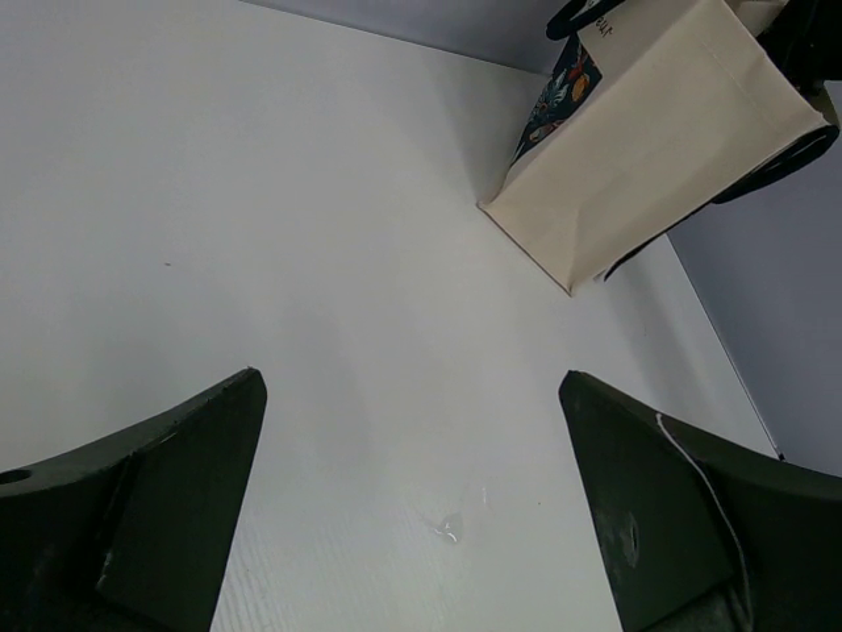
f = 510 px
the bag at pixel (662, 105) horizontal side vs hand = Right.
the bag at pixel (662, 105) forward distance from tips along the tool axis = 34.6cm.
